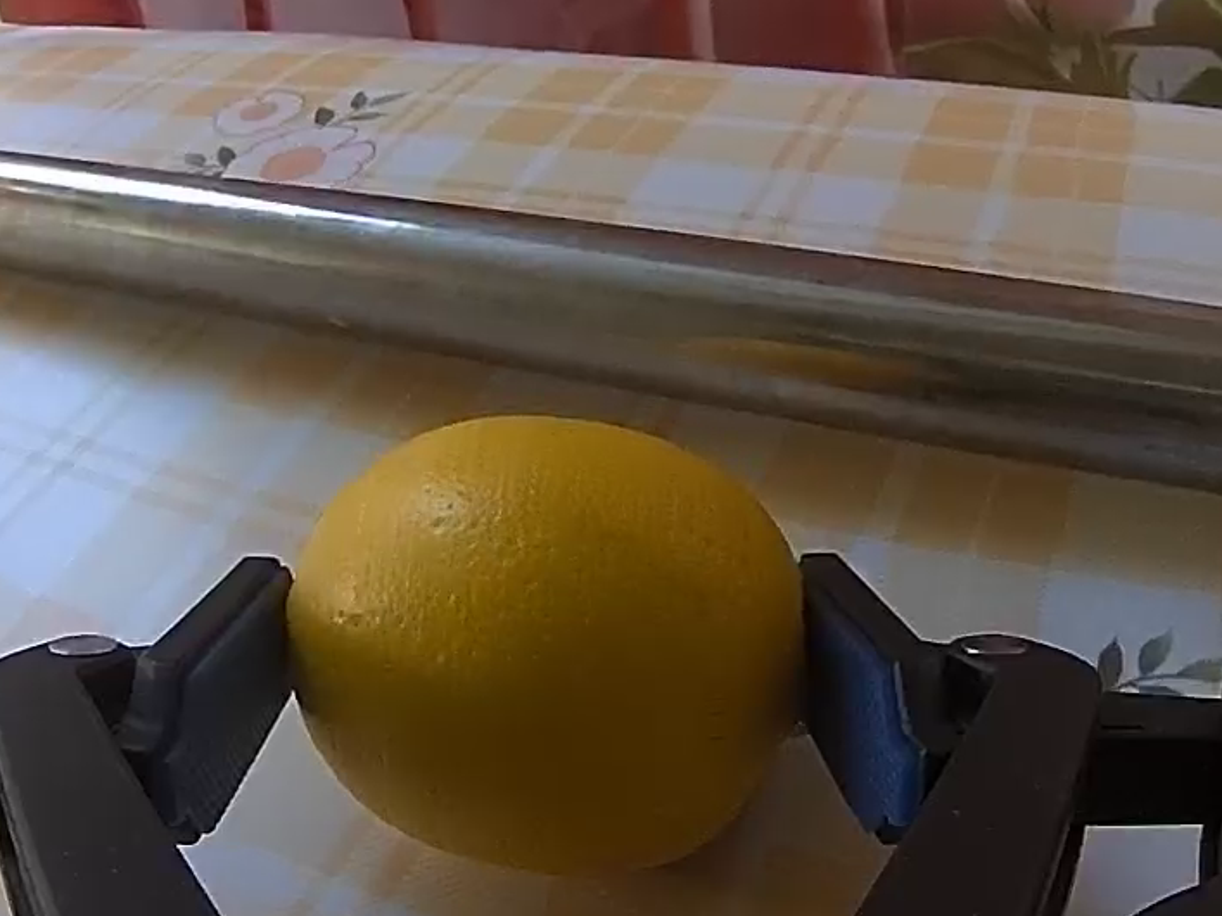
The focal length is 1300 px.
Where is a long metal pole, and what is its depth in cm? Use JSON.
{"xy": [1055, 374], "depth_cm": 17.9}
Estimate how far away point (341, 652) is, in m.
0.122
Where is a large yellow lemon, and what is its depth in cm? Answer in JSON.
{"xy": [547, 624], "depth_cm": 11.6}
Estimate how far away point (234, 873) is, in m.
0.155
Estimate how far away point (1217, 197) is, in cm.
24.5
